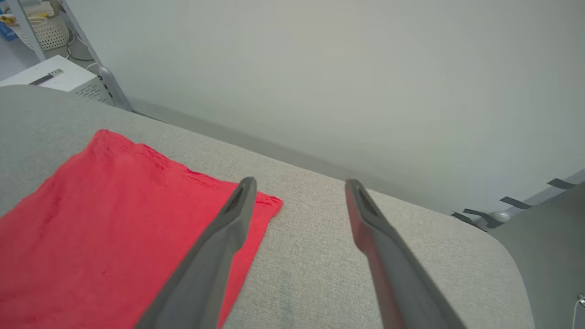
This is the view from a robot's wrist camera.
[INFO] closest between point (x=402, y=65) and point (x=309, y=145): Point (x=402, y=65).
[INFO] the pale wall near (x=320, y=68) observed depth: 41 centimetres.
[INFO] real distance the pale wall near (x=320, y=68) to point (x=450, y=74): 21 centimetres.
[INFO] point-to-point distance point (x=110, y=129)–point (x=309, y=145): 42 centimetres.
[INFO] depth of point (x=474, y=259): 33 centimetres.
[INFO] point (x=365, y=213)/point (x=110, y=129) closer to camera: Point (x=365, y=213).
[INFO] camera depth of point (x=450, y=74): 34 centimetres.
[INFO] point (x=412, y=117) camera distance: 42 centimetres.
